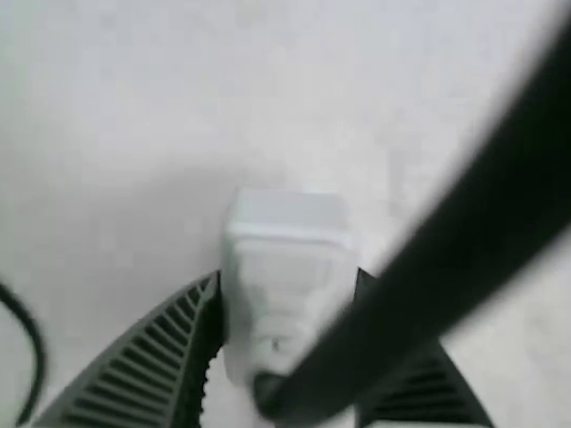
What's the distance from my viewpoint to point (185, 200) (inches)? ~5.1 in.
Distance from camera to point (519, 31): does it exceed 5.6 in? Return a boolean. False
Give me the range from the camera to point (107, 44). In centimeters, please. ~11.0 cm.
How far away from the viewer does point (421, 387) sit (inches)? ~3.4 in.
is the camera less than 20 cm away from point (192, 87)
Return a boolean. True
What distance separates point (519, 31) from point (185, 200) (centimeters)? ~9.1 cm.
